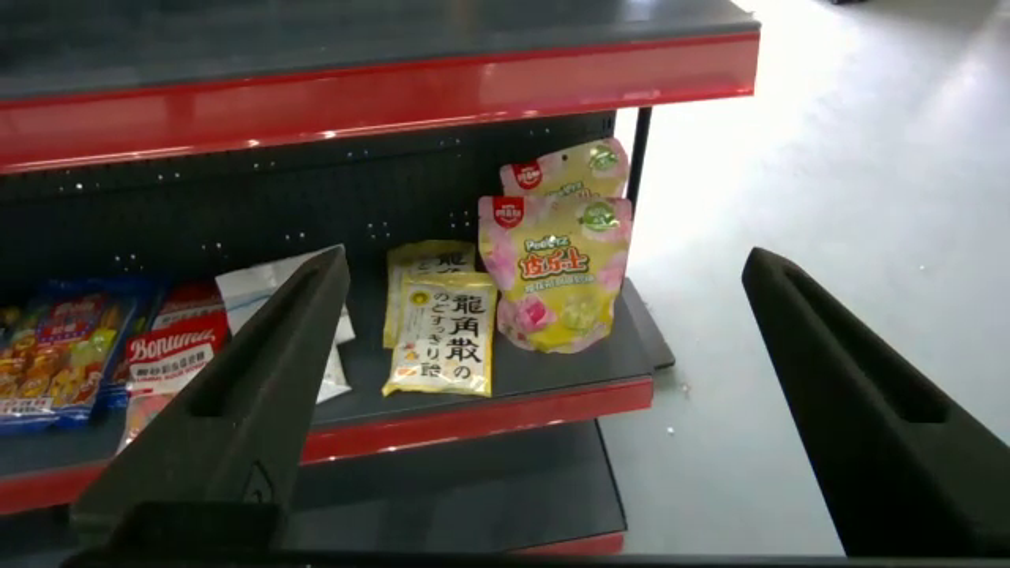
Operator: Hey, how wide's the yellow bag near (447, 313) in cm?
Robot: About 11.8 cm.
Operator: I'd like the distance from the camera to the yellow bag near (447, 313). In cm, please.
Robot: About 69.5 cm.
